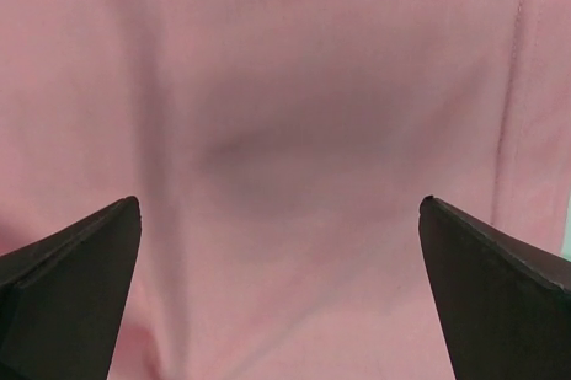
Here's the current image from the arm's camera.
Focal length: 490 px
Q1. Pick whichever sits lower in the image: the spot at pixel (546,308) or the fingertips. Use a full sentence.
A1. In the image, the spot at pixel (546,308) appears lower than the fingertips.

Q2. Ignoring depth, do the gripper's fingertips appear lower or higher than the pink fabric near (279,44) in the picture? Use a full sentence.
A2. The gripper's fingertips are lower in the picture.

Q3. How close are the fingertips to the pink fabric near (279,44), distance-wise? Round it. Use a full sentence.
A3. The separation between the fingertips and the pink fabric near (279,44) measures 0.05 metres.

